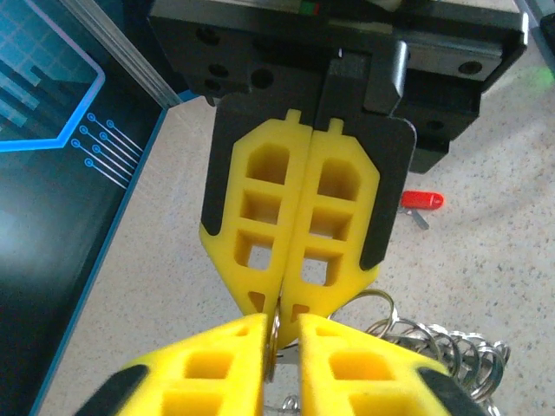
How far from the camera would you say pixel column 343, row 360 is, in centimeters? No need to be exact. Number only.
7

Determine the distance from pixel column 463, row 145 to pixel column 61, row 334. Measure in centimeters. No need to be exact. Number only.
68

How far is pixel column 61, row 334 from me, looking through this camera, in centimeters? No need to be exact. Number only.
57

